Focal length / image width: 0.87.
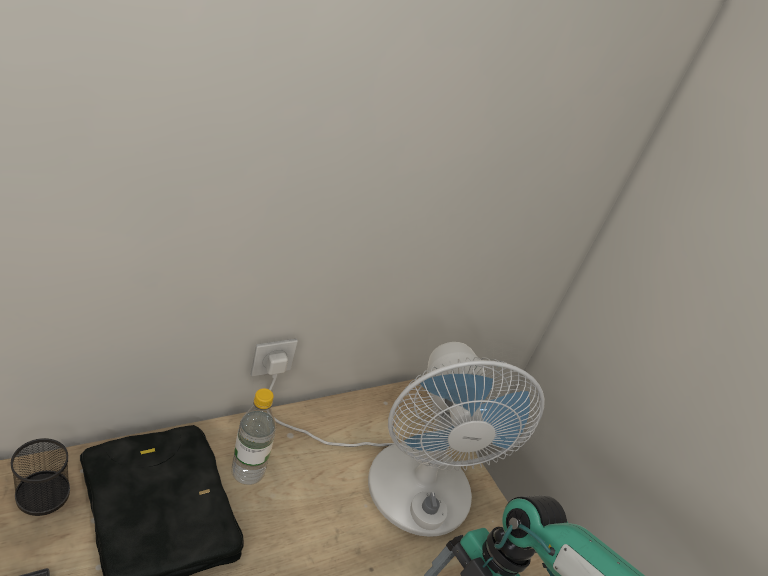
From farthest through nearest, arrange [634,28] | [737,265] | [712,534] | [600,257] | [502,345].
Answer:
[502,345], [600,257], [712,534], [737,265], [634,28]

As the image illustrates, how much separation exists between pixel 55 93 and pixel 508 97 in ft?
2.301

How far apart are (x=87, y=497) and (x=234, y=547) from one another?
0.273m

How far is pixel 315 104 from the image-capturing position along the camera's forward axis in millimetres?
988

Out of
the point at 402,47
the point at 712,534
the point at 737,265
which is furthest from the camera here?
the point at 712,534

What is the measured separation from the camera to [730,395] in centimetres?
129.2

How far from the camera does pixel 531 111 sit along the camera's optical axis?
3.908 feet

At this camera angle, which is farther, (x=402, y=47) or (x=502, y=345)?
(x=502, y=345)

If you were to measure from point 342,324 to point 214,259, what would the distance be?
339 mm

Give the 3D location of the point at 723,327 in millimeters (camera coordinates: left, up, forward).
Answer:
(-654, -76, 1290)

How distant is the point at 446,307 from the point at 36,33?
0.940 m

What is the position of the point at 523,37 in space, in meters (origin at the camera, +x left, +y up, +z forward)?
(-0.224, 0.402, 1.076)

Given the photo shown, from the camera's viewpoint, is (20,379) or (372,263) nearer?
(20,379)

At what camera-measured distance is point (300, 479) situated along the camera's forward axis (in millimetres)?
1273

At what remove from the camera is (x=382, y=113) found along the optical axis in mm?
1051

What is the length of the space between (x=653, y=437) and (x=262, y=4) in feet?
3.864

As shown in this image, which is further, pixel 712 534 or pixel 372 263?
pixel 712 534

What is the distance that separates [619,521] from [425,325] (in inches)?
25.97

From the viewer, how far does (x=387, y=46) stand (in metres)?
0.978

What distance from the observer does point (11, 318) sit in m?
0.997

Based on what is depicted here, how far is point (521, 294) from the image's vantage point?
156.1cm

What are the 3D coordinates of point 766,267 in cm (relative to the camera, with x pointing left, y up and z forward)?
(-68.9, 3.7, 120.6)

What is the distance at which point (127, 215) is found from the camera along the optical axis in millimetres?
970
